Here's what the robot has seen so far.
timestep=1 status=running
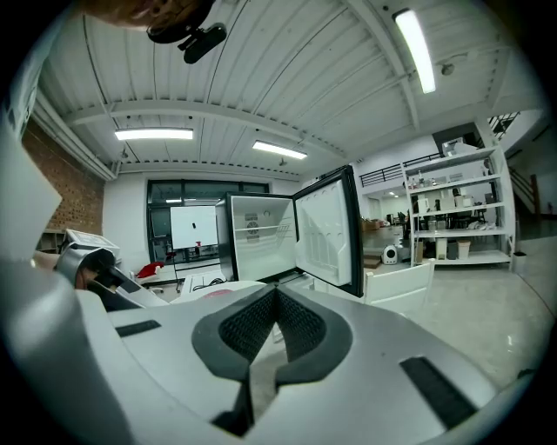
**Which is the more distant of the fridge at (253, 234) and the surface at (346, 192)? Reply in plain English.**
Checking the fridge at (253, 234) against the surface at (346, 192), the farther from the camera turns out to be the fridge at (253, 234).

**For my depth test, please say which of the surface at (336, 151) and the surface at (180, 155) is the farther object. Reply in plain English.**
Out of the surface at (336, 151) and the surface at (180, 155), the one further from the camera is the surface at (336, 151).

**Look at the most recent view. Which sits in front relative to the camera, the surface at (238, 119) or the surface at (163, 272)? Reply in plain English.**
When the surface at (238, 119) and the surface at (163, 272) are compared by distance to the camera, the closer is the surface at (238, 119).

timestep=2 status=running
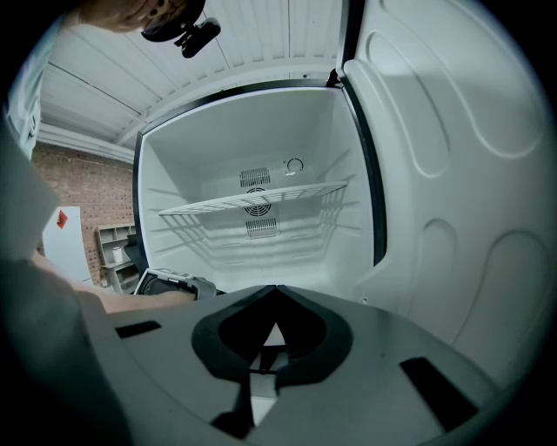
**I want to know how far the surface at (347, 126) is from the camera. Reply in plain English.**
The camera is separated from the surface at (347, 126) by 0.16 m.

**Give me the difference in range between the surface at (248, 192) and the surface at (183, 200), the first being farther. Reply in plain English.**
The range offset of the surface at (248, 192) beyond the surface at (183, 200) is 0.07 m.

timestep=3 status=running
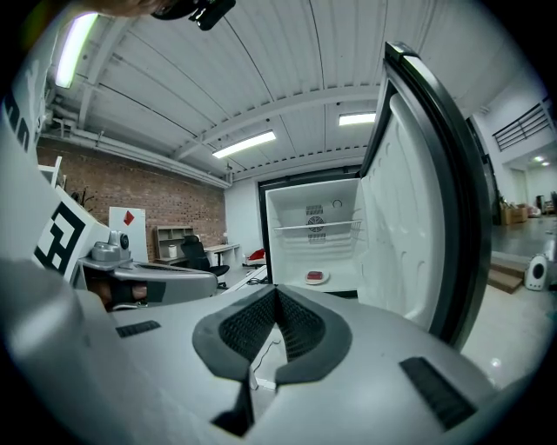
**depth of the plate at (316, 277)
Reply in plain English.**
The scene depth at the plate at (316, 277) is 0.56 m.

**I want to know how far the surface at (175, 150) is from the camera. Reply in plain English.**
The image puts the surface at (175, 150) at a depth of 2.24 m.

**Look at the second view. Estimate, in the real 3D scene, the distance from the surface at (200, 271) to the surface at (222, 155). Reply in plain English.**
Between the surface at (200, 271) and the surface at (222, 155), the distance is 0.31 m.

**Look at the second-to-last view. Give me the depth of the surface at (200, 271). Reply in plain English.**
Relative to the camera, the surface at (200, 271) sits at a depth of 0.32 m.

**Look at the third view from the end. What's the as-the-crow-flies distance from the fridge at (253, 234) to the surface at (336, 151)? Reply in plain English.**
The distance from the fridge at (253, 234) to the surface at (336, 151) is 3.22 m.

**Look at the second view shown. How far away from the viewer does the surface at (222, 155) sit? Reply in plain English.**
From where the picture was taken, the surface at (222, 155) is about 0.31 m away.

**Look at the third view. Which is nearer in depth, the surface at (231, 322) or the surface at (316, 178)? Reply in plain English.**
Between the surface at (231, 322) and the surface at (316, 178), the one more in the foreground is the surface at (231, 322).

